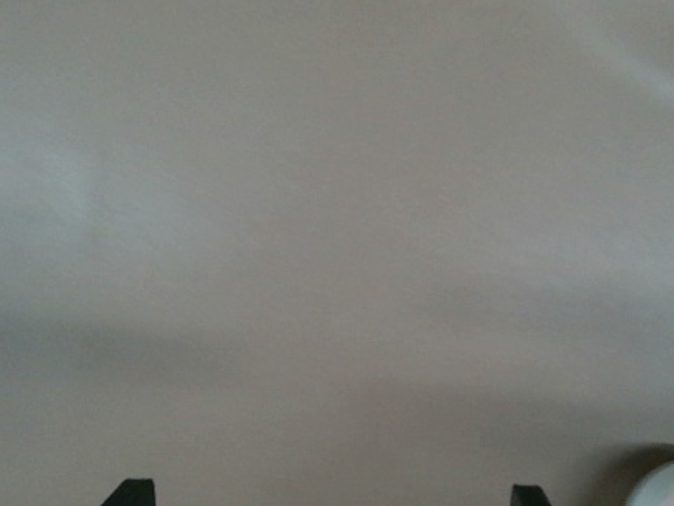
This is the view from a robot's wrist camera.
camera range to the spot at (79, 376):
391 mm
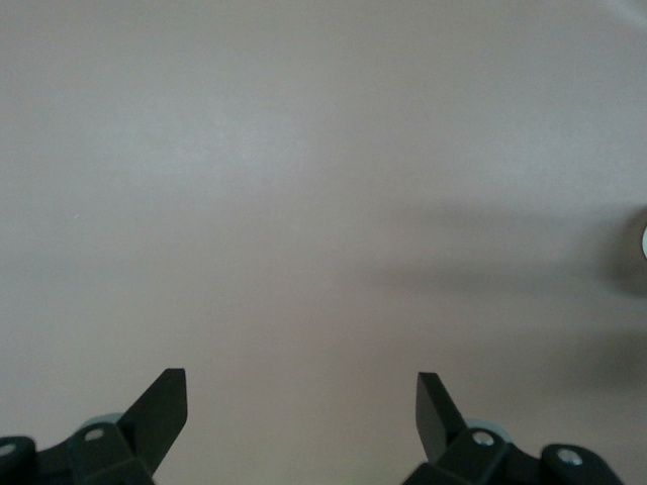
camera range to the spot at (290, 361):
634 mm
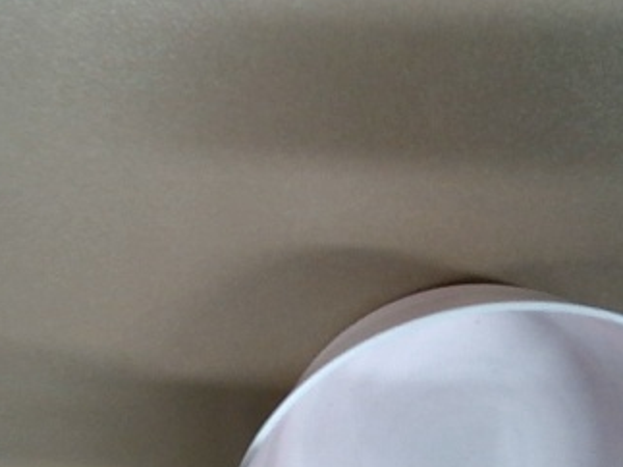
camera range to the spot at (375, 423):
184 mm
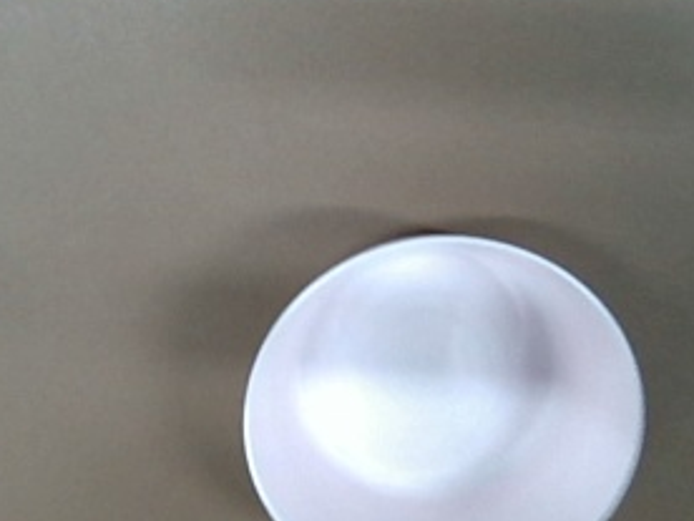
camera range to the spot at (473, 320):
322 mm
